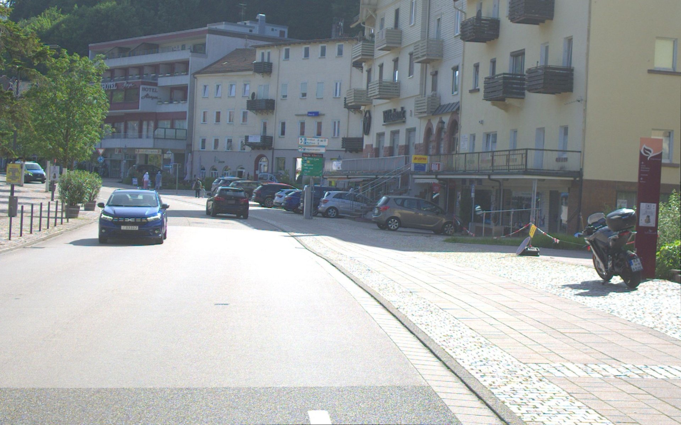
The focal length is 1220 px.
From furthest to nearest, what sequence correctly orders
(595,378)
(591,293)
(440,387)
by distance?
(591,293)
(595,378)
(440,387)

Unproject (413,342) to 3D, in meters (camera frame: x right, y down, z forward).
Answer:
(0.78, 1.39, 12.67)

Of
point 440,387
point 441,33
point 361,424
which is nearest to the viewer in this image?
point 361,424

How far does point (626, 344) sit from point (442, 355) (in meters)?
2.52

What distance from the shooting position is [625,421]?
8404 millimetres

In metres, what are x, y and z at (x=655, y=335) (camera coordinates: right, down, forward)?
(3.61, 1.44, 13.84)

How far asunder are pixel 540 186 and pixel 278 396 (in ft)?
152

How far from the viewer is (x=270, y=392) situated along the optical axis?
30.7ft

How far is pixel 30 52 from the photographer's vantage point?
44.2 m

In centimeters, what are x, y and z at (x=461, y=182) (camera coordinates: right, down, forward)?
(639, -131, 6280)

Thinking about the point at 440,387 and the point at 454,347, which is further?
the point at 454,347

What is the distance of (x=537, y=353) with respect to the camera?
39.4 feet

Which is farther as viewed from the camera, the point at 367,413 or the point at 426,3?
the point at 426,3

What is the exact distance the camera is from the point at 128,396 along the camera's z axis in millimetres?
9062

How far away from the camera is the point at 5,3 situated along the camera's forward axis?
42.2 meters

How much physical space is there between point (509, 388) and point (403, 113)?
70524mm

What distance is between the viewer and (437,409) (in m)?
8.70

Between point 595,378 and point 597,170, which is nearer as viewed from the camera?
point 595,378

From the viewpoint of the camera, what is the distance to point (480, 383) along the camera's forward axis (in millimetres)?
10022

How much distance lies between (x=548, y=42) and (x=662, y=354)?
43.6 m

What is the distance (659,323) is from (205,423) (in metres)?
8.62

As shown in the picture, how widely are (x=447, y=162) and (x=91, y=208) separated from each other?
739 inches

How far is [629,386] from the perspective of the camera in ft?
33.2
